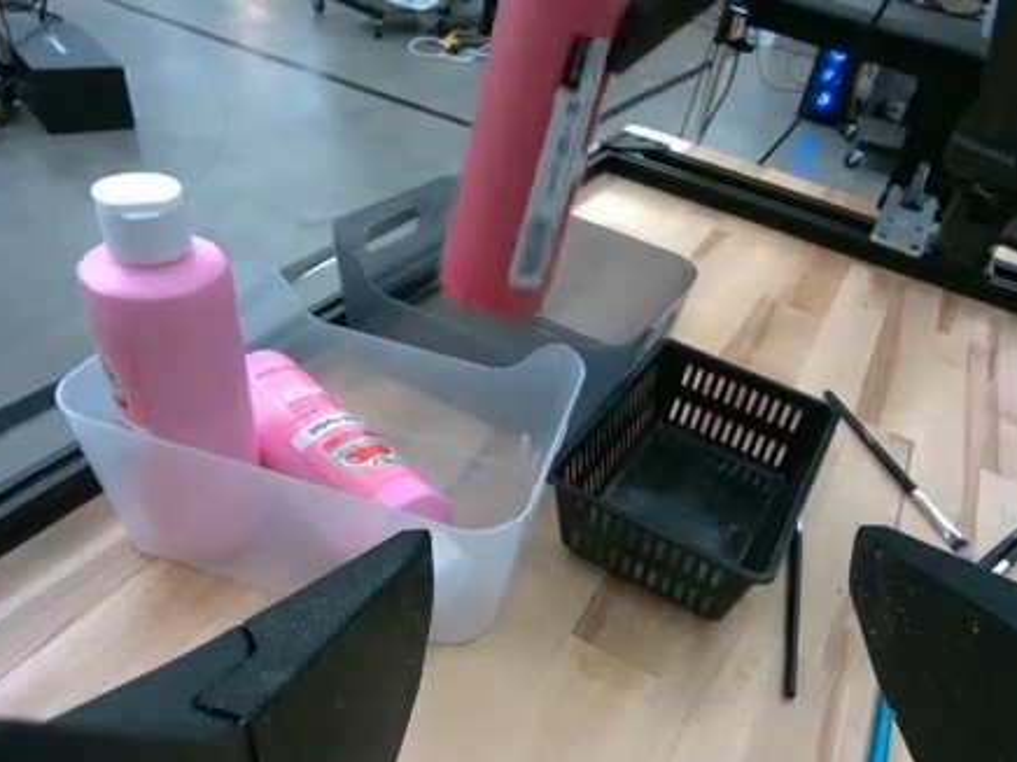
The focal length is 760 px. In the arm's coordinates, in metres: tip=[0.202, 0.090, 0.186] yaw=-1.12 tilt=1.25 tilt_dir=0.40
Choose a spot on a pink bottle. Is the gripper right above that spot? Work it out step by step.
Pink bottle: at (551, 36)
Going straight down, the gripper lands: below the image
Offset right in the image ≈ -0.022 m
Offset up in the image ≈ 0.215 m
Image right, in the arm's axes = (cos(yaw), sin(yaw)) = (cos(-1.12), sin(-1.12)) = (0.436, -0.900)
Image up, in the arm's axes = (-sin(yaw), cos(yaw)) = (0.900, 0.436)
Move = offset right × image right + offset up × image up = -0.022 × (0.436, -0.900) + 0.215 × (0.900, 0.436) = (0.184, 0.114) m
New position = tip + move = (0.202, 0.090) + (0.184, 0.114) = (0.386, 0.204) m
Distance to move = √(0.184² + 0.114²) = 0.216 m
Lined up (within 0.02 m)? 0.216 ≥ 0.02, so no
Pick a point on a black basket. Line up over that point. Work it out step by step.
Black basket: at (686, 469)
Going straight down, the gripper lands: below the image
Offset right in the image ≈ 0.085 m
Offset up in the image ≈ 0.260 m
Image right, in the arm's axes = (cos(yaw), sin(yaw)) = (cos(-1.12), sin(-1.12)) = (0.436, -0.900)
Image up, in the arm's axes = (-sin(yaw), cos(yaw)) = (0.900, 0.436)
Move = offset right × image right + offset up × image up = 0.085 × (0.436, -0.900) + 0.260 × (0.900, 0.436) = (0.271, 0.037) m
New position = tip + move = (0.202, 0.090) + (0.271, 0.037) = (0.473, 0.127) m
Distance to move = √(0.271² + 0.037²) = 0.274 m
Lined up before moving (within 0.02 m)? 0.274 ≥ 0.02, so no
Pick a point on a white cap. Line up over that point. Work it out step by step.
White cap: at (136, 196)
Going straight down, the gripper lands: below the image
Offset right in the image ≈ -0.153 m
Offset up in the image ≈ 0.166 m
Image right, in the arm's axes = (cos(yaw), sin(yaw)) = (cos(-1.12), sin(-1.12)) = (0.436, -0.900)
Image up, in the arm's axes = (-sin(yaw), cos(yaw)) = (0.900, 0.436)
Move = offset right × image right + offset up × image up = -0.153 × (0.436, -0.900) + 0.166 × (0.900, 0.436) = (0.083, 0.210) m
New position = tip + move = (0.202, 0.090) + (0.083, 0.210) = (0.285, 0.300) m
Distance to move = √(0.083² + 0.210²) = 0.226 m
Lined up before moving (within 0.02 m)? 0.226 ≥ 0.02, so no
